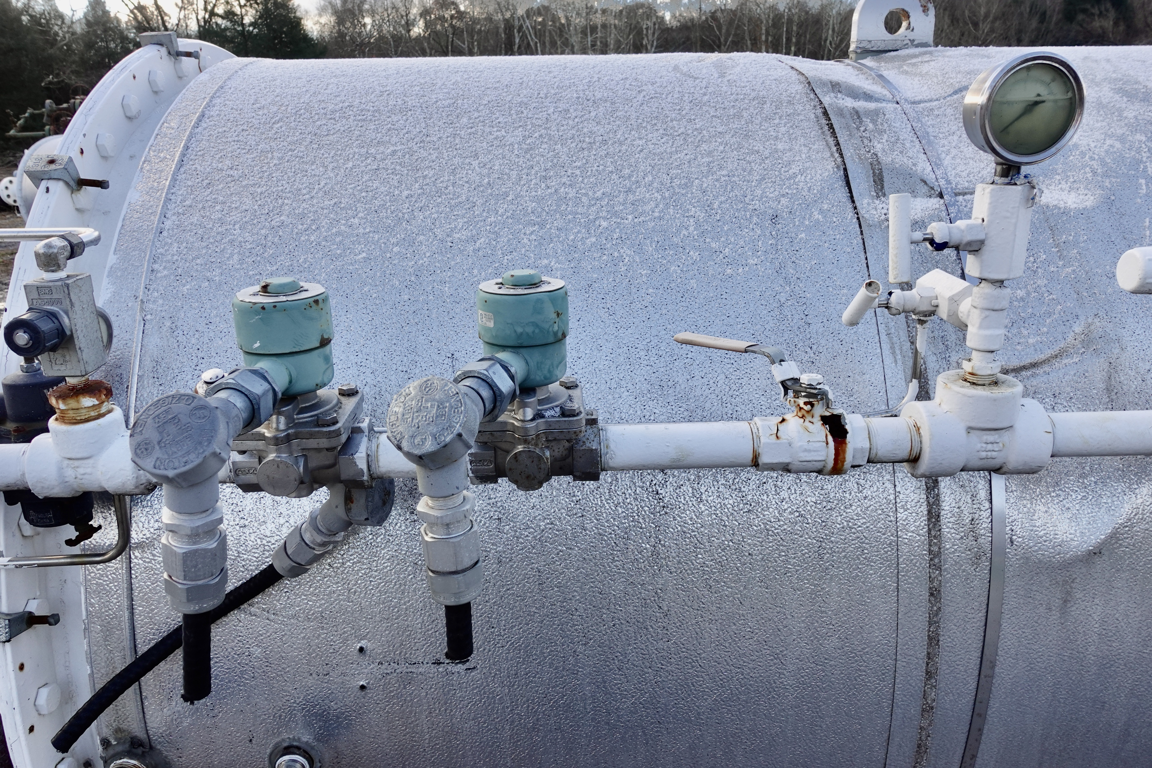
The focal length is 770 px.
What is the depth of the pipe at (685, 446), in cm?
56.5
